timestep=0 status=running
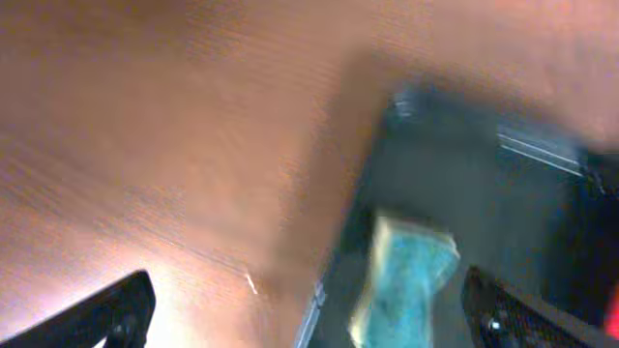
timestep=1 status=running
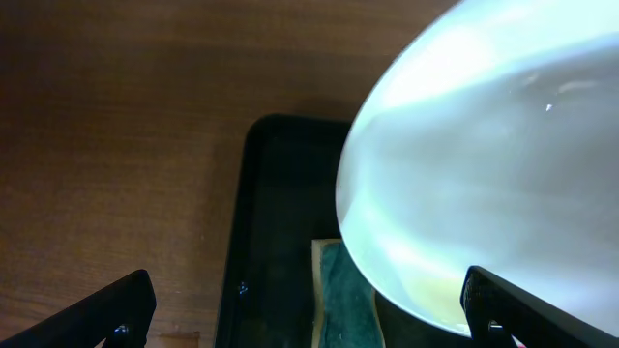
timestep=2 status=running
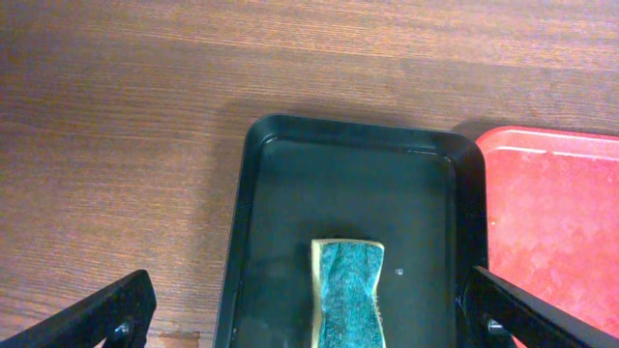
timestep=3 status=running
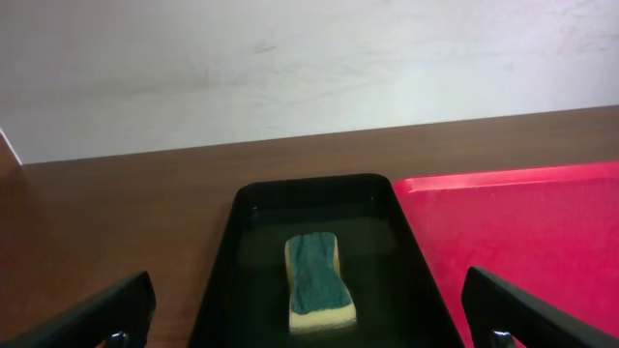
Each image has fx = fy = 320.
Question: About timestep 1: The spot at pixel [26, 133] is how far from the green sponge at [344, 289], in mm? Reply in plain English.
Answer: The actual distance between the green sponge at [344, 289] and the spot at pixel [26, 133] is close to 319 millimeters.

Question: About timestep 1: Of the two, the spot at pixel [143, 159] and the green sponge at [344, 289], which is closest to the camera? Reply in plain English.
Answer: In the comparison between the spot at pixel [143, 159] and the green sponge at [344, 289], the closer to the camera is the green sponge at [344, 289].

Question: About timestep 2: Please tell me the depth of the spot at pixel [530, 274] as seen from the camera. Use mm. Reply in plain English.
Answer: The depth at the spot at pixel [530, 274] is 264 millimeters.

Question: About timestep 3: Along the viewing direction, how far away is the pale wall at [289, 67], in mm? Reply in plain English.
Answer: The pale wall at [289, 67] appears at a camera distance of 565 millimeters.

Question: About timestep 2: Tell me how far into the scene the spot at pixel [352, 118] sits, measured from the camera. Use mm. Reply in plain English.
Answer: The spot at pixel [352, 118] appears at a camera distance of 300 millimeters.

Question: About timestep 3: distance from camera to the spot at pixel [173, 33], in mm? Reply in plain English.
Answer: In camera coordinates, the spot at pixel [173, 33] has a depth of 528 millimeters.

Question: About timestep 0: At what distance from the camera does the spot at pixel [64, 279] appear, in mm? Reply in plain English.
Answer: From the lens, the spot at pixel [64, 279] is about 264 millimeters away.

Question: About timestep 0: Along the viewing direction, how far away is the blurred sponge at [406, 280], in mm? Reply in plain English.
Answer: The camera sees the blurred sponge at [406, 280] at a depth of 222 millimeters.

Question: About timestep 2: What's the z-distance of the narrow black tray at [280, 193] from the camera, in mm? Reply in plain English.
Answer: The depth at the narrow black tray at [280, 193] is 274 millimeters.

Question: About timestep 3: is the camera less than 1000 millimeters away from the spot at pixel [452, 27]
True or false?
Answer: True.

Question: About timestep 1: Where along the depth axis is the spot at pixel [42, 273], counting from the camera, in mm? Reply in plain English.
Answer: The estimated depth of the spot at pixel [42, 273] from the camera is 257 millimeters.

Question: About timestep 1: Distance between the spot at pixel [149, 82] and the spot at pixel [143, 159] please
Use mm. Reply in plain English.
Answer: The spot at pixel [149, 82] and the spot at pixel [143, 159] are 79 millimeters apart.

